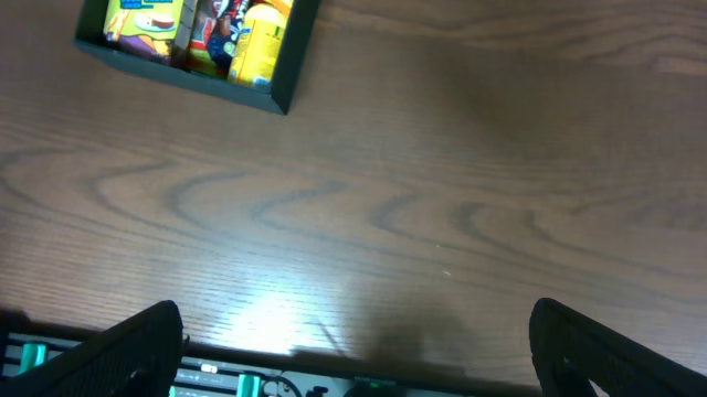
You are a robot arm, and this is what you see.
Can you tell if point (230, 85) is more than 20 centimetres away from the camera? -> Yep.
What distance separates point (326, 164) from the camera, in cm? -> Around 41.0 centimetres.
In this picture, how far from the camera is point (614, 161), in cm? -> It's 41.1 centimetres away.
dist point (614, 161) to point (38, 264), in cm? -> About 67.5 centimetres.
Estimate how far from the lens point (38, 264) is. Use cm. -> I'd say 40.7 centimetres.
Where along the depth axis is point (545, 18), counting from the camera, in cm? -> Around 41.5 centimetres.
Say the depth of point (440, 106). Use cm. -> 41.2 centimetres, roughly.
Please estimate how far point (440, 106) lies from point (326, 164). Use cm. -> Roughly 14.7 centimetres in a straight line.
